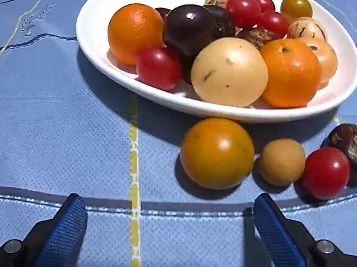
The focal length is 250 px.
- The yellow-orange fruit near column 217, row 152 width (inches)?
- Approximately 1.5 inches
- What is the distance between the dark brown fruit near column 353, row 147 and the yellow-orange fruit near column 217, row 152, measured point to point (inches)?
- Approximately 3.8 inches
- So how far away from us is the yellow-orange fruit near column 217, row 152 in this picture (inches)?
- Approximately 4.3 inches
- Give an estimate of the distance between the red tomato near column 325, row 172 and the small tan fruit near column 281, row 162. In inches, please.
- Approximately 1.0 inches
